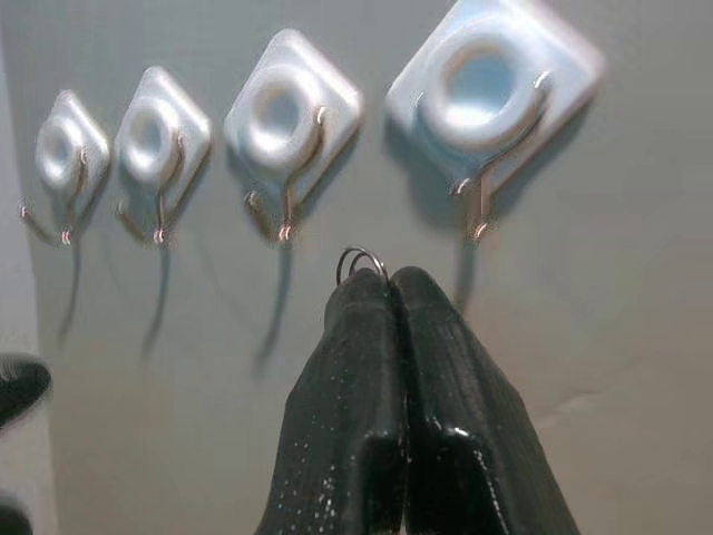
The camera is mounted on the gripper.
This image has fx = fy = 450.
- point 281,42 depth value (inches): 5.6
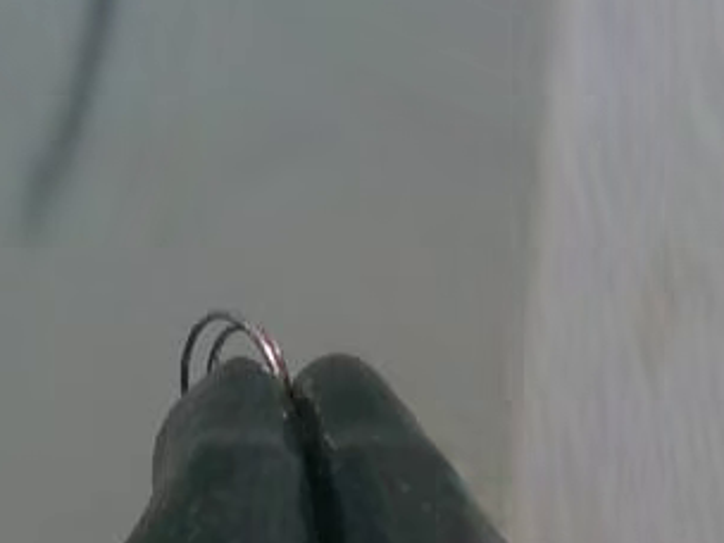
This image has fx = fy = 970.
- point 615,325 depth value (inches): 5.2
